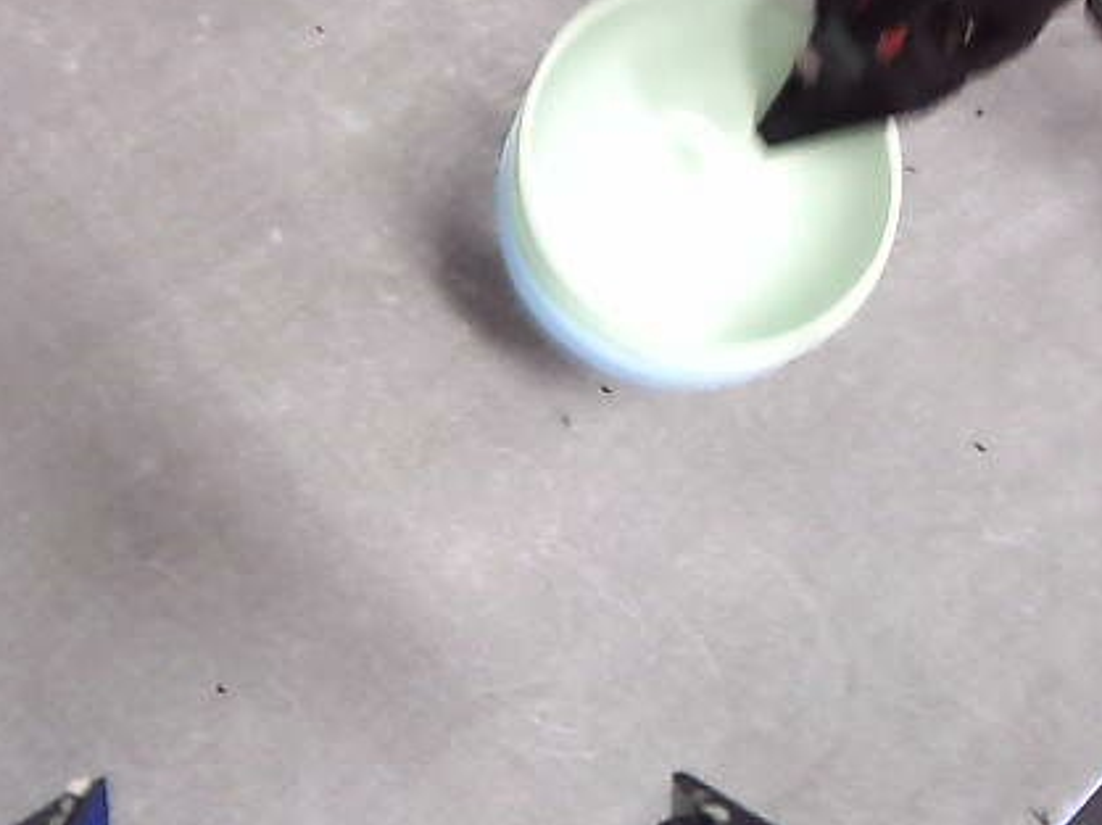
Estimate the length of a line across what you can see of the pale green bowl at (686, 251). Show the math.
True size ≈ 15.1 cm
Edge pixels: (570, 25), (809, 350)
Size in the image = √((809 - 570)² + (350 - 25)²) = 403 px
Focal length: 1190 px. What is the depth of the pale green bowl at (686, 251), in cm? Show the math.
Depth = focal length · true size / size in the image = 1190 · 15.1 / 403 = 44.6 cm
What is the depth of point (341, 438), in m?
0.527
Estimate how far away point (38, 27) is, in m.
0.602
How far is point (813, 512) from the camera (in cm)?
52.2
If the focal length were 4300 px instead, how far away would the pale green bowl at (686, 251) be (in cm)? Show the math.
Depth = focal length · true size / size in the image = 4300 · 15.1 / 403 = 161.1 cm
